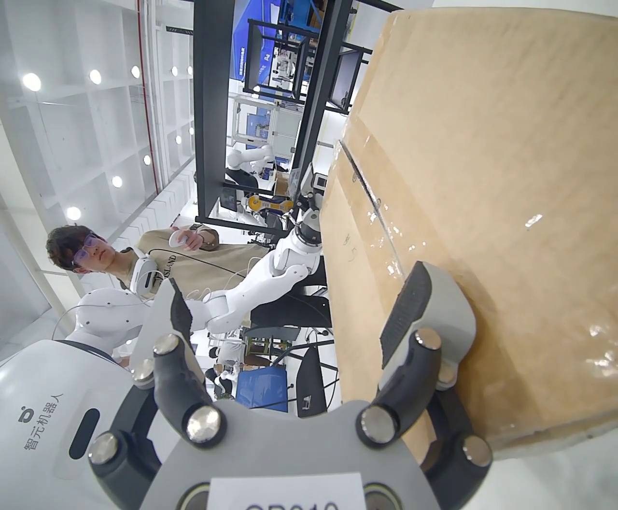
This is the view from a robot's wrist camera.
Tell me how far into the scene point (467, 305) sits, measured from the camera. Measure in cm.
8
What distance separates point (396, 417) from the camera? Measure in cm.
6
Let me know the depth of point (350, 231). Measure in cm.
22
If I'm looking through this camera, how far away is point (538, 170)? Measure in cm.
7
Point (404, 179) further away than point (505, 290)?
yes
